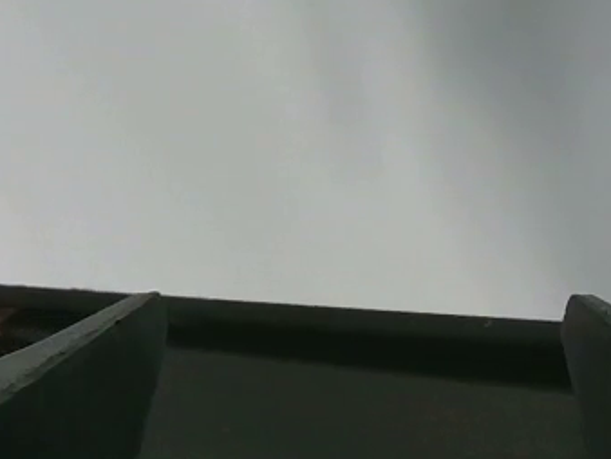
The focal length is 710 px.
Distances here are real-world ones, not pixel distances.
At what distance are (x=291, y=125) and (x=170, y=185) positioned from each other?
0.099 m

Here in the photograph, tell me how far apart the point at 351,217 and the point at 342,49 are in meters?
0.079

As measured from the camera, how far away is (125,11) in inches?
12.02

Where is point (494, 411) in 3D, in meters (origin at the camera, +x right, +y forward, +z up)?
(0.078, 0.289, -0.074)

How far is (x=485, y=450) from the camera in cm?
30.4

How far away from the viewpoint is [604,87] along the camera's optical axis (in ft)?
0.679

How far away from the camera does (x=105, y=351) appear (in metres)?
0.111

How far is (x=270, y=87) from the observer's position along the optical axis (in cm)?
28.5

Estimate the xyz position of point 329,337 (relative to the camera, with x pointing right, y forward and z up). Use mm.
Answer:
(11, 344, -50)

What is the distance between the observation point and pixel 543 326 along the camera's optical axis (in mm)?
275

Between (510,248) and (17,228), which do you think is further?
(17,228)

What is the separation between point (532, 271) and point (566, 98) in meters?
0.075

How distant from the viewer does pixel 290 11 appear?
0.256m

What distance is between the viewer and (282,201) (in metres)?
0.323

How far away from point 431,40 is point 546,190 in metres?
0.067

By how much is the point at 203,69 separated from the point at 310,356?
14.8 cm

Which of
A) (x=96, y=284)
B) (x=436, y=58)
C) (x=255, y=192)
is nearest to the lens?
(x=436, y=58)

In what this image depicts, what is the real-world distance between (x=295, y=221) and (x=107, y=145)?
0.119 metres

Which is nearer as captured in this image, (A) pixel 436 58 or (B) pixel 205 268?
(A) pixel 436 58

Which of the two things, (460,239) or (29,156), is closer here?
(460,239)

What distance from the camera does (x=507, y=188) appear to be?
250 millimetres

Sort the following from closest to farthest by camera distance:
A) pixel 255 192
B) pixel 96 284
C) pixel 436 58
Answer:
pixel 436 58 < pixel 255 192 < pixel 96 284

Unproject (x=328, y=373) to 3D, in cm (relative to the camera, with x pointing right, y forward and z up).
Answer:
(1.0, 34.5, -6.8)
